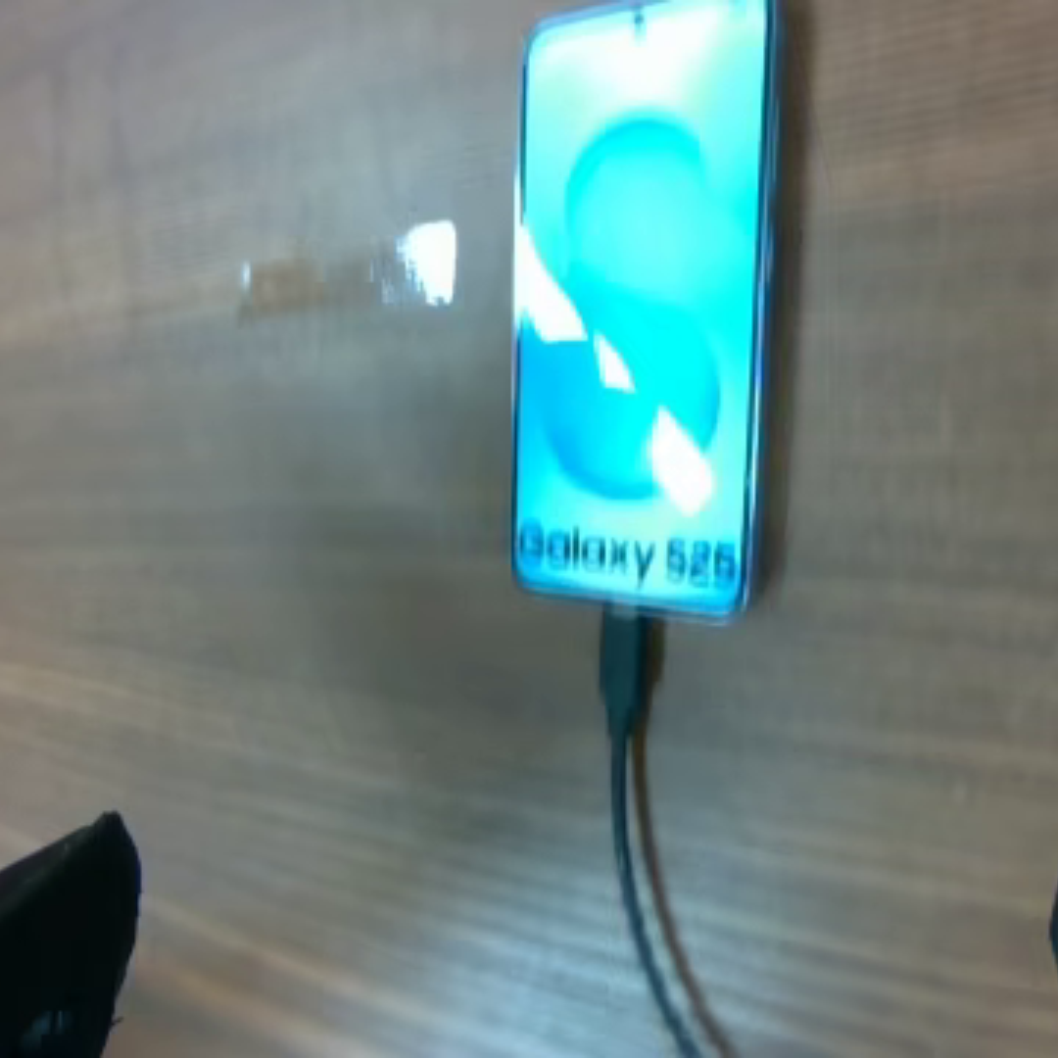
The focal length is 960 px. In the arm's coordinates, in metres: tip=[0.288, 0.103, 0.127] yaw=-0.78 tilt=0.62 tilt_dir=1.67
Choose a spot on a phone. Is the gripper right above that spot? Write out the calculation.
Phone: pixel (648, 74)
Where the gripper would land: (891, 653)
Offset right in the image ≈ -0.058 m
Offset up in the image ≈ 0.137 m
Image right, in the arm's axes = (cos(yaw), sin(yaw)) = (cos(-0.78), sin(-0.78)) = (0.711, -0.703)
Image up, in the arm's axes = (-sin(yaw), cos(yaw)) = (0.703, 0.711)
Move = offset right × image right + offset up × image up = -0.058 × (0.711, -0.703) + 0.137 × (0.703, 0.711) = (0.055, 0.138) m
New position = tip + move = (0.288, 0.103) + (0.055, 0.138) = (0.343, 0.241) m
Length of the move = √(0.055² + 0.138²) = 0.149 m
Lined up (within 0.02 m)? 0.149 ≥ 0.02, so no
